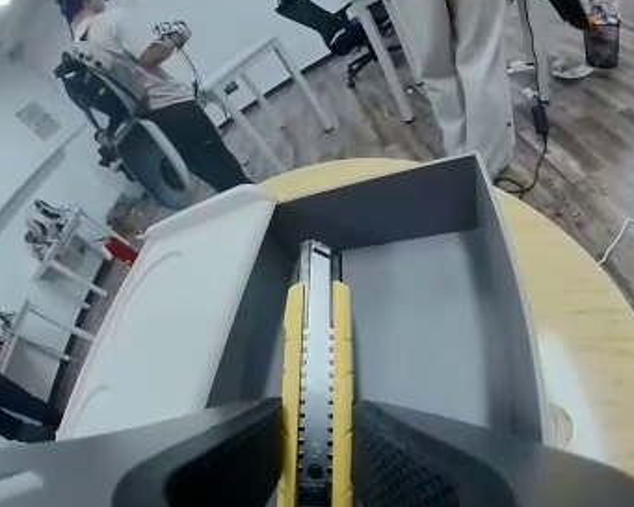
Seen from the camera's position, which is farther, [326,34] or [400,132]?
[326,34]

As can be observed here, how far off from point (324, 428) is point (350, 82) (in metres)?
2.45

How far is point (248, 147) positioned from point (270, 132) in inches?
9.70

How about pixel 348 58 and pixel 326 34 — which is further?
pixel 348 58

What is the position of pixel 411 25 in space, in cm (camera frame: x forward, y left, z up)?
(64.8, -26.4, 64.9)

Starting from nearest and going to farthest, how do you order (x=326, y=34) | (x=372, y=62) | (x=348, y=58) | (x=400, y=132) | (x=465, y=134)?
(x=465, y=134) → (x=400, y=132) → (x=326, y=34) → (x=372, y=62) → (x=348, y=58)

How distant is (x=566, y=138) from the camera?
2.723ft

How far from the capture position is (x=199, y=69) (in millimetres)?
2698

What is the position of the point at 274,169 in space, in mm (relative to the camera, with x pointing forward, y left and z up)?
(1860, 290, 569)

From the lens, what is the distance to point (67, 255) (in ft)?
7.90

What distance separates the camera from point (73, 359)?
201.2 cm

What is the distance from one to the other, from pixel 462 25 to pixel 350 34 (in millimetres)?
1620

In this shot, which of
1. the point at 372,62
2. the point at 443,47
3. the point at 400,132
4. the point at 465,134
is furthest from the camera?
the point at 372,62

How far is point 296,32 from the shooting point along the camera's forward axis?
99.95 inches

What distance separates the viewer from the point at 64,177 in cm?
255.0

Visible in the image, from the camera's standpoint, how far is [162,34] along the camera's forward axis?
842 millimetres

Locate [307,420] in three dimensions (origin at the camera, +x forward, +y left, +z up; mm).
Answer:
(100, 4, -66)

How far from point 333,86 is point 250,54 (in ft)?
3.79

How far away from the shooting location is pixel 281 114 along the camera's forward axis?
2.49m

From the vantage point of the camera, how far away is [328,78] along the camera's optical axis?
97.57 inches

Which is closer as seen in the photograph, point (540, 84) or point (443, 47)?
point (443, 47)

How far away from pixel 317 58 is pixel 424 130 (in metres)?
2.23

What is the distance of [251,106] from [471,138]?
10.061ft
